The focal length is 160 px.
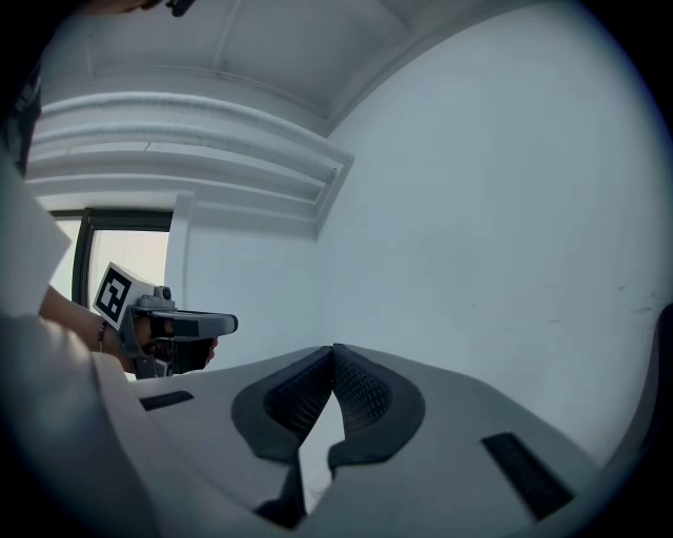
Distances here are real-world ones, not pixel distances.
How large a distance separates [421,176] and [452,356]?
759 millimetres

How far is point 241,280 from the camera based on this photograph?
3.036 feet

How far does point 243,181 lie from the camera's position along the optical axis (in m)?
0.998

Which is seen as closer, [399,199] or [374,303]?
[399,199]

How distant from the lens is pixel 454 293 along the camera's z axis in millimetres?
502

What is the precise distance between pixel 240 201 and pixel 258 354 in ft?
3.482

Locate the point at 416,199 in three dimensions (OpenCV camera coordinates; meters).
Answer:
(0.352, -0.300, 0.622)

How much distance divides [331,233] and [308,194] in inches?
18.96

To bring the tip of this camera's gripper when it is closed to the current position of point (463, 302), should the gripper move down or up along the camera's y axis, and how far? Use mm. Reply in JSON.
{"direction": "down", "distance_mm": 71}

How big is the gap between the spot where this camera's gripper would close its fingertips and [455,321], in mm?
606

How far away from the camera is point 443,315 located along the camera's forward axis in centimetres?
53.0

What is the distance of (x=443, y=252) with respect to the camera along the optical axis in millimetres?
541

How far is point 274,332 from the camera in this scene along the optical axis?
0.985m

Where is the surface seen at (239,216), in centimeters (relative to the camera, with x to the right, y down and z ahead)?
(-67.4, -35.1, 97.5)

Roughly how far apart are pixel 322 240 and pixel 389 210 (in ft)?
2.019

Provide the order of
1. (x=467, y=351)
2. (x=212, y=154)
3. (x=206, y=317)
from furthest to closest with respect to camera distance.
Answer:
1. (x=212, y=154)
2. (x=467, y=351)
3. (x=206, y=317)

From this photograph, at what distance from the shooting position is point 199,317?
14.4cm

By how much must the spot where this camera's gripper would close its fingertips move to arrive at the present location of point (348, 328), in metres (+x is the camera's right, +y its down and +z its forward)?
(0.082, 0.328, 0.847)

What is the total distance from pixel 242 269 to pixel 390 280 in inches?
35.09

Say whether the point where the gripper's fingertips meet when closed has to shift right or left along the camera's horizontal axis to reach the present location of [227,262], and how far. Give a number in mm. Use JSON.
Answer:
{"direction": "left", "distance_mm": 682}

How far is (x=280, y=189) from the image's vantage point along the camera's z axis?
117.1 centimetres

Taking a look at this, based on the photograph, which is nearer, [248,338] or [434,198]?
[434,198]

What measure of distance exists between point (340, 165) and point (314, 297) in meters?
1.021

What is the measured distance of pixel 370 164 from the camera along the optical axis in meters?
0.834

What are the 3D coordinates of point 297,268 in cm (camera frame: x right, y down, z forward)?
(-29.4, 0.7, 116.4)

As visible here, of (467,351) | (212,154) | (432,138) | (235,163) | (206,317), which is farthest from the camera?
(235,163)

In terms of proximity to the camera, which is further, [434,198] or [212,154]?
[212,154]
